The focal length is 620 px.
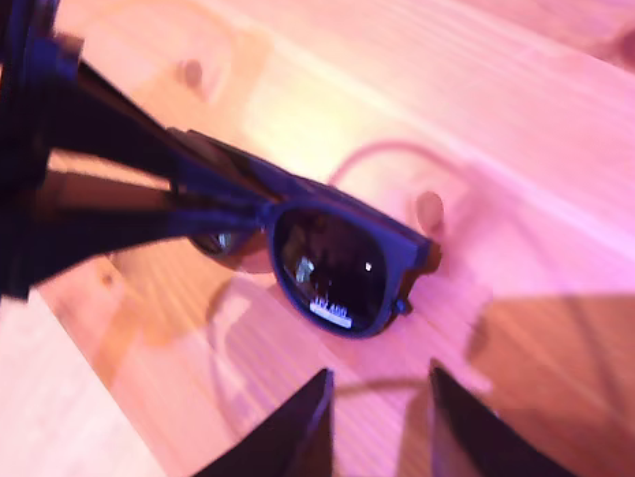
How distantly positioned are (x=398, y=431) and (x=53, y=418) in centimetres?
18.8

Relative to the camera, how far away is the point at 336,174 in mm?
255

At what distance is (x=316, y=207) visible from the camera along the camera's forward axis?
8.54 inches

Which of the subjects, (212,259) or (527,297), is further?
(212,259)

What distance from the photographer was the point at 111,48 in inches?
14.48

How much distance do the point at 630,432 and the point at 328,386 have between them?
4.11 inches

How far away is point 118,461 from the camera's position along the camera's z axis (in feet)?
0.92

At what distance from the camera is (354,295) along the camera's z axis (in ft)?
0.70

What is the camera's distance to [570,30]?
8.50 inches

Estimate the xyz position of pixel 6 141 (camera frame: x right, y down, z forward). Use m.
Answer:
(-0.087, -0.027, 0.184)

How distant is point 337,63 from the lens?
27.2 centimetres

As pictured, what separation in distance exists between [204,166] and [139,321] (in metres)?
0.11

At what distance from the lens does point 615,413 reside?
174mm

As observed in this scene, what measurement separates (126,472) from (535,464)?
232 mm

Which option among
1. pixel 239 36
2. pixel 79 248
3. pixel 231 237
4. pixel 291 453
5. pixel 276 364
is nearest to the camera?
pixel 291 453

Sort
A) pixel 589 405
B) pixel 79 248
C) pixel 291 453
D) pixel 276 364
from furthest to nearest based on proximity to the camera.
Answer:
pixel 276 364 → pixel 79 248 → pixel 589 405 → pixel 291 453

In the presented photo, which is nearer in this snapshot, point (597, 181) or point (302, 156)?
point (597, 181)

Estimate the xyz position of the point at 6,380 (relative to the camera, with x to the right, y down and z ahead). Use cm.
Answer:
(-16.5, 7.6, 34.4)

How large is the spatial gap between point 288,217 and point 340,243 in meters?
0.02

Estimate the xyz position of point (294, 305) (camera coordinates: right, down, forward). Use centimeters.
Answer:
(-0.9, 2.5, 23.3)

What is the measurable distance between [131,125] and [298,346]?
4.01 inches

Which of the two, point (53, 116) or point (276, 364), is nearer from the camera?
point (53, 116)

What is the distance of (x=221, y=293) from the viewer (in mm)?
272
